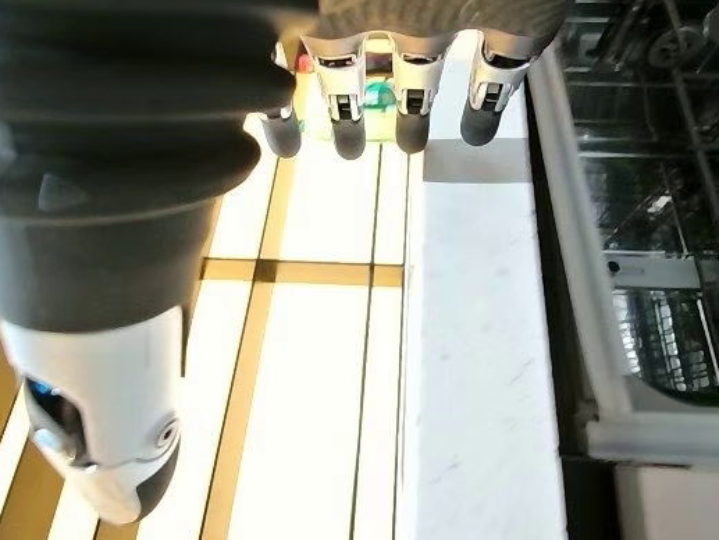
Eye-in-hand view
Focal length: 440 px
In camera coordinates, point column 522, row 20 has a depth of 87 millimeters.
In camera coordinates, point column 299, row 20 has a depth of 63 millimeters.
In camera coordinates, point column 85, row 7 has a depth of 45 millimeters.
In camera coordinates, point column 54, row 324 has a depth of 63 millimeters.
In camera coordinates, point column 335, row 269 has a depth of 860 millimeters.
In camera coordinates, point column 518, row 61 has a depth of 110 millimeters.
